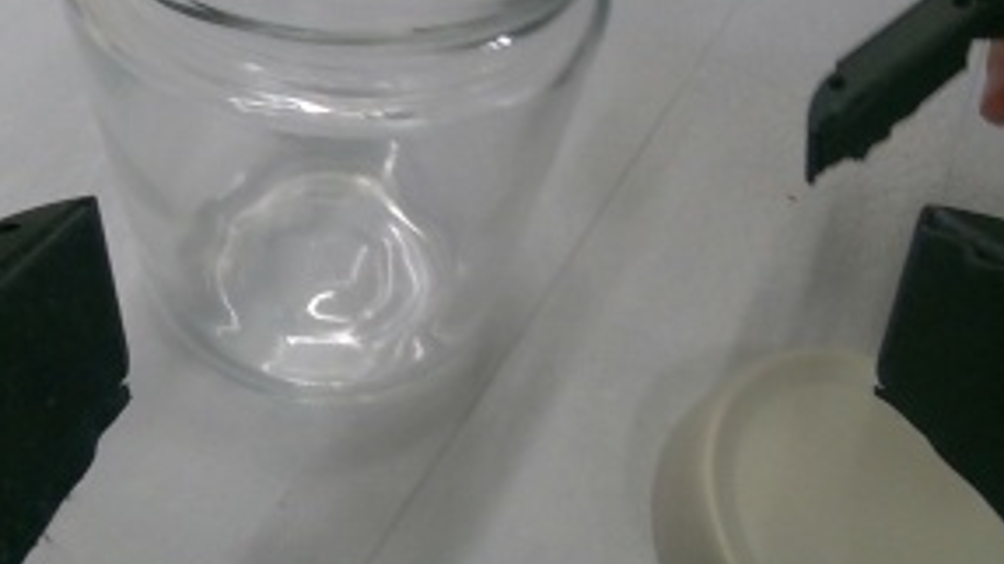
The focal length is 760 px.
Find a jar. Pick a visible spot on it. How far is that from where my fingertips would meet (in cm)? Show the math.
Where the fingertips would meet: at (488, 265), depth: about 10.8 cm
Jar: at (327, 187), depth: about 20.6 cm
Forward = object depth - fingertip depth = 20.6 - 10.8 = 9.8 cm
Right of the fingertips: about -3.9 cm
Down from the fingertips: about -2.5 cm
Distance = sqrt(forward^2 + right^2 + down^2) = sqrt(9.8^2 + (-3.9)^2 + (-2.5)^2) = 10.8 cm
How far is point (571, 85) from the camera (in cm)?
24.8
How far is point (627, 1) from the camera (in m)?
0.282
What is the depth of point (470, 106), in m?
0.234
